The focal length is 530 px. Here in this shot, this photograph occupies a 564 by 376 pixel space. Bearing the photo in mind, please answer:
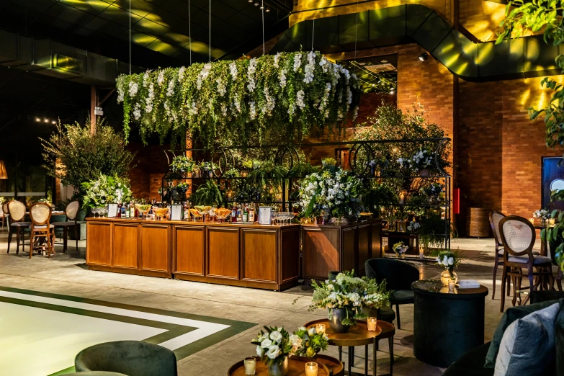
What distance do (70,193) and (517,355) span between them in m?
16.4

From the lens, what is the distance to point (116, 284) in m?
7.57

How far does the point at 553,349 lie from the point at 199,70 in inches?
262

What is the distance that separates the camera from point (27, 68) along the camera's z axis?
11.5 metres

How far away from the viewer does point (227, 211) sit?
7.73 m

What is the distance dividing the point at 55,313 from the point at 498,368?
4964mm

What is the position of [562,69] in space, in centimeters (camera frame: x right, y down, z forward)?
(104, -44, 196)

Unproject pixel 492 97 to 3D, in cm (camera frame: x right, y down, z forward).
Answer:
(585, -251, 1470)

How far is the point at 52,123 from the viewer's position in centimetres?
1722

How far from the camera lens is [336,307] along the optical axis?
10.9 feet

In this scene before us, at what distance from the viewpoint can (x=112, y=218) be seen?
28.3 feet

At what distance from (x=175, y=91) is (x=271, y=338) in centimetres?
633

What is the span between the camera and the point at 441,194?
989cm

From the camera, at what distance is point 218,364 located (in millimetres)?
4129

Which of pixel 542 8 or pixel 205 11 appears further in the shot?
pixel 205 11

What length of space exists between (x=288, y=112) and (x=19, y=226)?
7.19 metres

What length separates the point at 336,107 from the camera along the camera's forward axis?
767cm

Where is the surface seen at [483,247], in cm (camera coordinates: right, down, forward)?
(469, 138, 1230)

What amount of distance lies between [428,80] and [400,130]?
3004mm

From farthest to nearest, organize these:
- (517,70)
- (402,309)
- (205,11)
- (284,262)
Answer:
1. (205,11)
2. (517,70)
3. (284,262)
4. (402,309)

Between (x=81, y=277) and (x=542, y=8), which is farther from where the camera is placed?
(x=81, y=277)

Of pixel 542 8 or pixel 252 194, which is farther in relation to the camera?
pixel 252 194

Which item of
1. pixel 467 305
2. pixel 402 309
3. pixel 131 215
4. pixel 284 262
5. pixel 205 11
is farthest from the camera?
pixel 205 11
